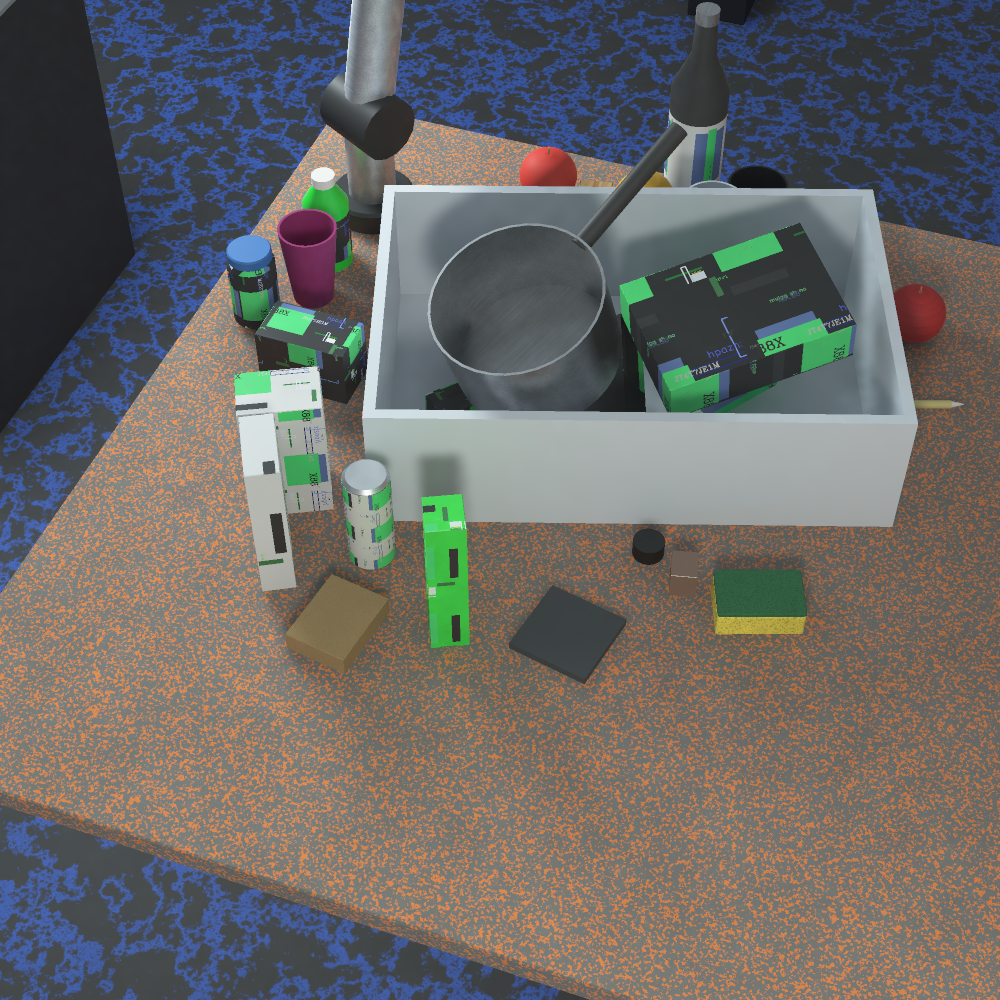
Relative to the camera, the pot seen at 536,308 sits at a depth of 2.06m.
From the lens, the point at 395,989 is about 2.61m away.
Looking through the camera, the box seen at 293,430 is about 1.95m away.
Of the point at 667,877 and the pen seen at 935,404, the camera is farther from the pen seen at 935,404.
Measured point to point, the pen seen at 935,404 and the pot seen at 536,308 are 0.51m apart.
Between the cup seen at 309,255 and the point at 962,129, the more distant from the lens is the point at 962,129.
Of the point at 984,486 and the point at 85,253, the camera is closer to the point at 984,486.
